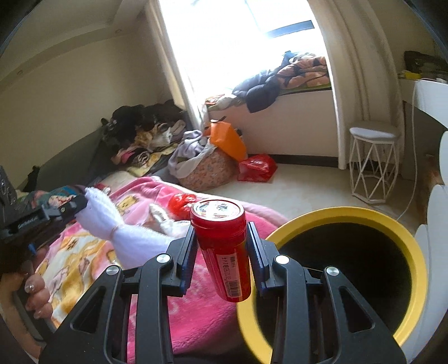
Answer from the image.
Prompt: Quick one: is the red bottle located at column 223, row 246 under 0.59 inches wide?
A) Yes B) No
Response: B) No

